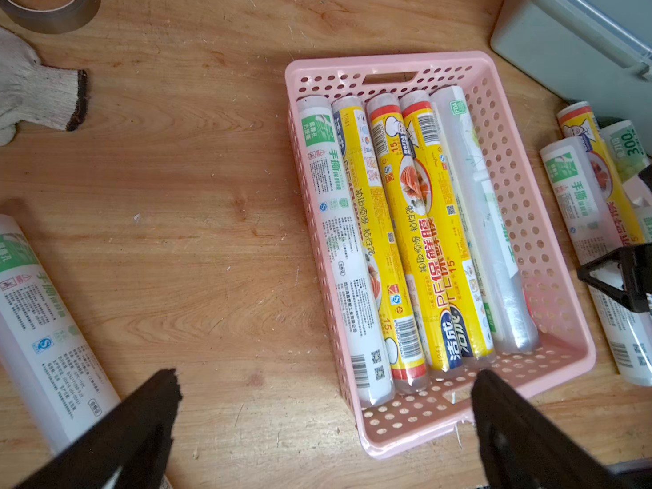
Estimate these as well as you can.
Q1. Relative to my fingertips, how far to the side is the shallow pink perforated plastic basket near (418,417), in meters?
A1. About 0.086 m to the right, I think.

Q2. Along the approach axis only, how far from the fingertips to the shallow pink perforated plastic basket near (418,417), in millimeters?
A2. Roughly 95 mm ahead of the tips.

